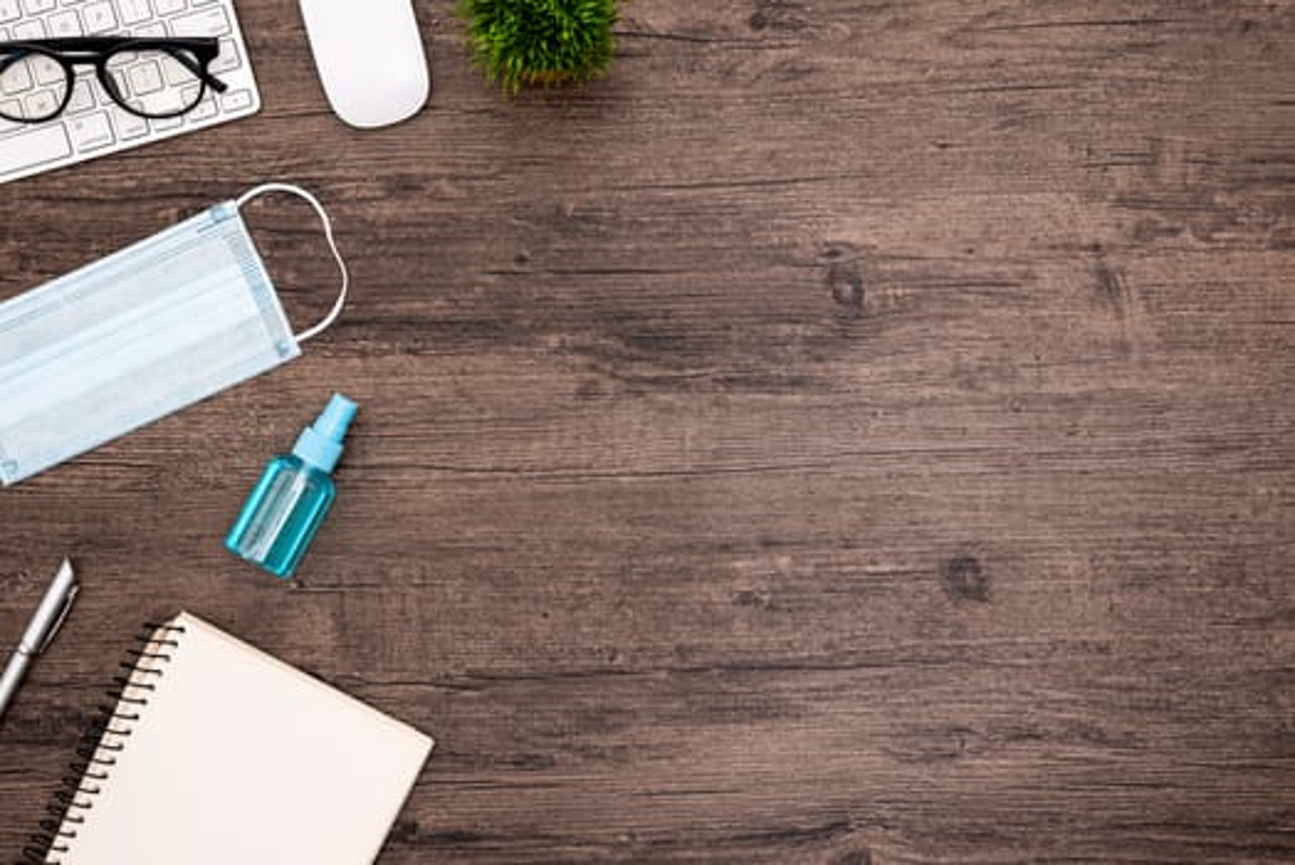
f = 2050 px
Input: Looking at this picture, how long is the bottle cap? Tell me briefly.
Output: Along its longest axis, the bottle cap measures 0.041 m.
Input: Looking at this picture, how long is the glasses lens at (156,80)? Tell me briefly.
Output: Along its longest axis, the glasses lens at (156,80) measures 0.051 m.
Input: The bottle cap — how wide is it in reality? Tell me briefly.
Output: A gripper closing on the bottle cap needs an opening of about 0.019 m.
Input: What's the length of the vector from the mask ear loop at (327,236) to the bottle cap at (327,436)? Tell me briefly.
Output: The mask ear loop at (327,236) and the bottle cap at (327,436) are 0.112 m apart.
